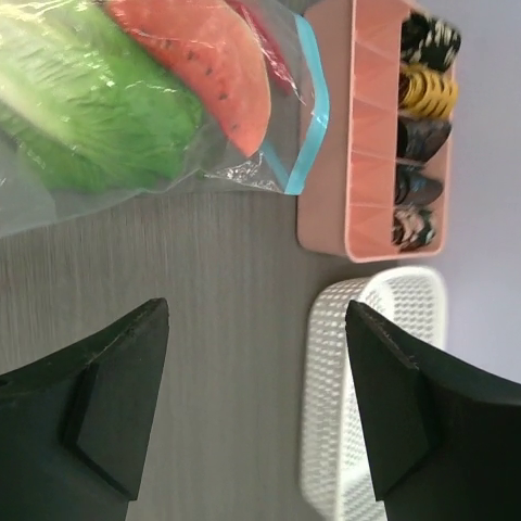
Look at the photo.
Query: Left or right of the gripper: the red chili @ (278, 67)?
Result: Right.
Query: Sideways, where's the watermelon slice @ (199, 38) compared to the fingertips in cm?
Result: Left 4.3cm.
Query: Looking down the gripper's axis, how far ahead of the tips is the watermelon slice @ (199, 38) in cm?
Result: 22.4cm.
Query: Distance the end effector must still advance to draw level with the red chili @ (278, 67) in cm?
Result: 23.9cm.
